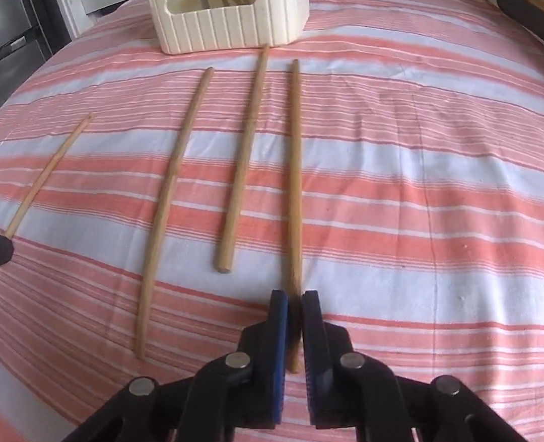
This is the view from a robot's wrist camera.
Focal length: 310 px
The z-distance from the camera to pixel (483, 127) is 17.7 cm.
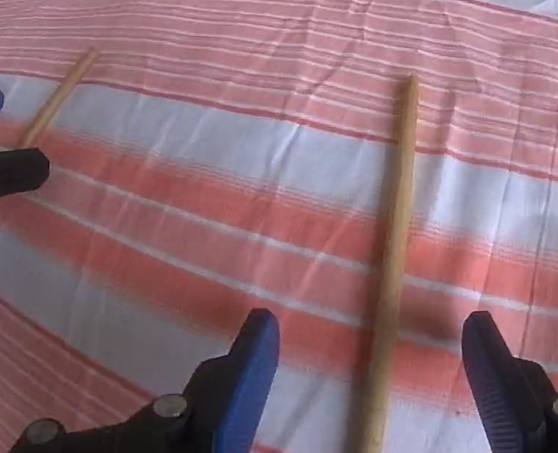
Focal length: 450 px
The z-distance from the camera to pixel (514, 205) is 13.3 cm.
